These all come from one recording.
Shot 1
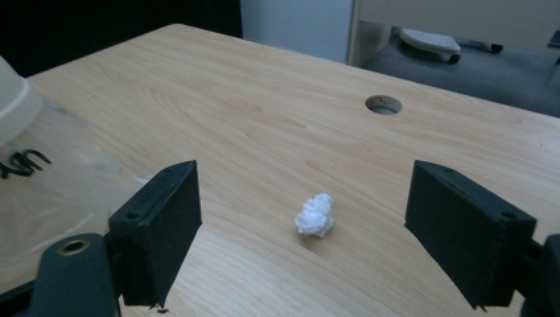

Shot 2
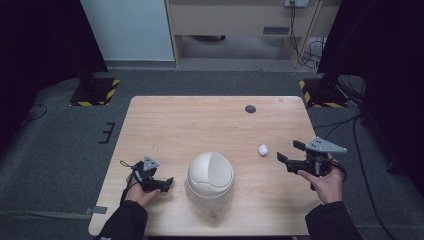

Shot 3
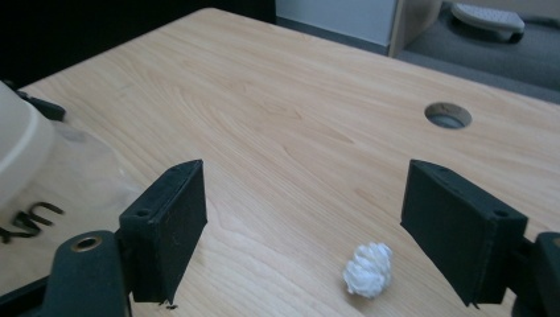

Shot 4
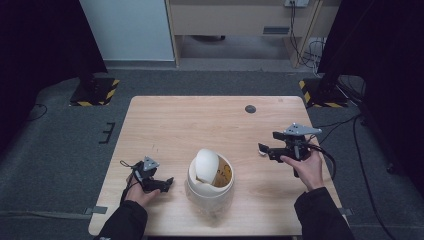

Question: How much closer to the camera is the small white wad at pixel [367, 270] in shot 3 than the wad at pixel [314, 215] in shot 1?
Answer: 3.9 cm

